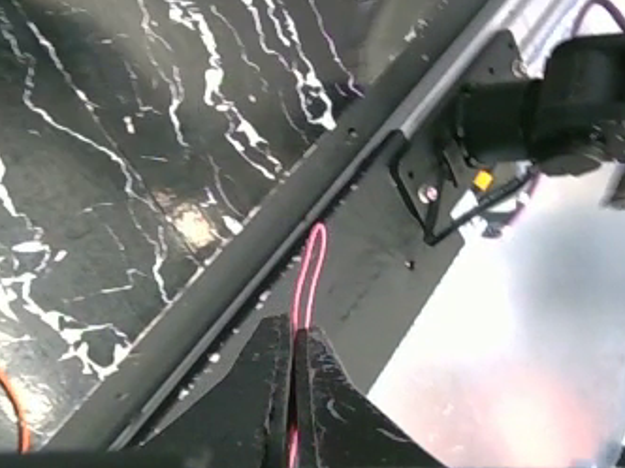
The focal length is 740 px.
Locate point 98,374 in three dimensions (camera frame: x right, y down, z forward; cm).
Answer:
(-10.9, 7.2, 37.4)

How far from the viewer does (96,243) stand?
37.2 centimetres

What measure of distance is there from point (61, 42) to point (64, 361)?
15.7 centimetres

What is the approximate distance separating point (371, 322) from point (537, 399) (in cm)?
25.9

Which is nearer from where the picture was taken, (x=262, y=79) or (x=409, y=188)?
(x=262, y=79)

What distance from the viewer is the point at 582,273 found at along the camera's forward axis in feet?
2.46

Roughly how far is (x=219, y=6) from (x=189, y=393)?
0.36 m

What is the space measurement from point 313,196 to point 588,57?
206 mm

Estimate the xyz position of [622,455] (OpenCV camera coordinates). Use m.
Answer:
(0.352, 0.252, 0.829)

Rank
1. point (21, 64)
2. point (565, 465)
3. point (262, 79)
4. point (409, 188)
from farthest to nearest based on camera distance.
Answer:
point (565, 465) → point (409, 188) → point (262, 79) → point (21, 64)

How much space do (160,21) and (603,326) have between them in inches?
23.30

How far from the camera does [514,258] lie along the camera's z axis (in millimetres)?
654

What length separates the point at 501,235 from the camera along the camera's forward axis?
638 mm

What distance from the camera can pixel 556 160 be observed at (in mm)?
514

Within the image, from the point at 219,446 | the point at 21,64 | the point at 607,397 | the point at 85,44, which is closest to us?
the point at 219,446

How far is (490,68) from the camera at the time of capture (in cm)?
61.0

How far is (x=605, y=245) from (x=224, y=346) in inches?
29.06

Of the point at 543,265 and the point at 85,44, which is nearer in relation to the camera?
the point at 85,44

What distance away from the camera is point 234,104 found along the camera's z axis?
432 mm

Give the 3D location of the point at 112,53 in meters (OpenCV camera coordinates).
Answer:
(-0.103, -0.093, 0.376)

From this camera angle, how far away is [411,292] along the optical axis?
1.795 feet

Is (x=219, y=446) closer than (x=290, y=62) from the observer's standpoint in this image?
Yes

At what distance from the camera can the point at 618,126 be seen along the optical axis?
46.8 centimetres
